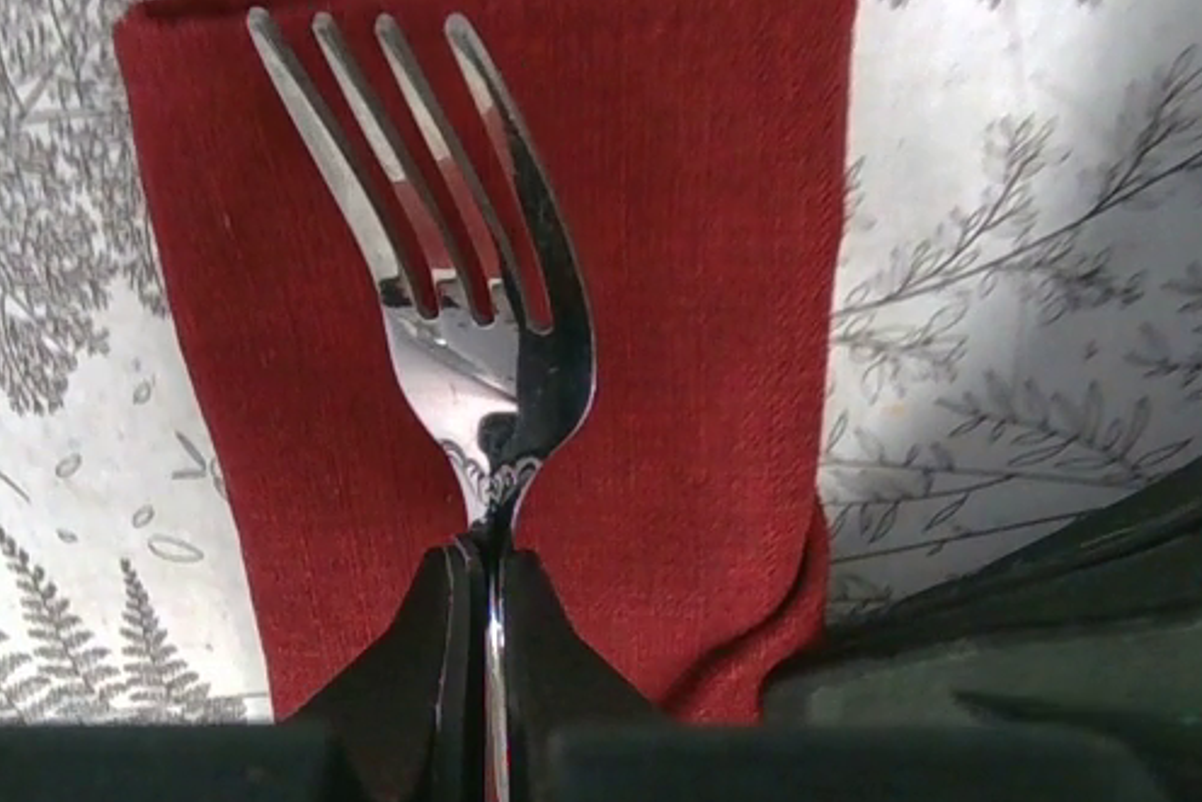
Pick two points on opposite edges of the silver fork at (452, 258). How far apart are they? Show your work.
Actual span ≈ 2.5 cm
Edge pixels: (378, 290), (559, 213)
Apparent span = √((559 - 378)² + (290 - 213)²) = 197 px
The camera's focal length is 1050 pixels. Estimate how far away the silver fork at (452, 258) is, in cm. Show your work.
Depth = focal length × actual span / apparent span = 1050 × 2.5 / 197 = 13.3 cm
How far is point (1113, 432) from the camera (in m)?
0.163
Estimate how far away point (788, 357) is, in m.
0.158
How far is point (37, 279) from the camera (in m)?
0.168
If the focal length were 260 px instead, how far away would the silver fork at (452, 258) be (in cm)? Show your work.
Depth = focal length × actual span / apparent span = 260 × 2.5 / 197 = 3.3 cm
